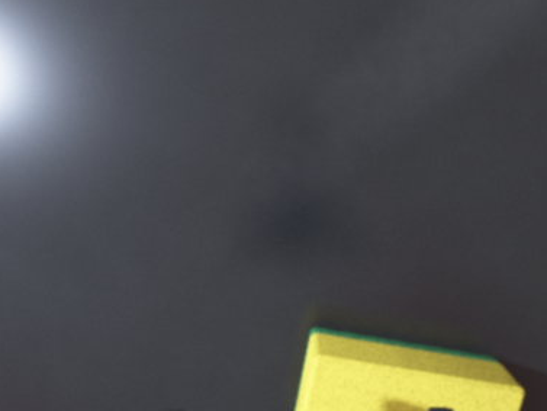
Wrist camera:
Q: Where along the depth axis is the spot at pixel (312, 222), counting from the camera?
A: Depth: 221 mm.
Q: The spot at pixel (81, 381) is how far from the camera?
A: The spot at pixel (81, 381) sits about 240 mm away.
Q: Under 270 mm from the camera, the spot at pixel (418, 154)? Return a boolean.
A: true
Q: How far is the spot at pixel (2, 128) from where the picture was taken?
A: 222 mm from the camera.
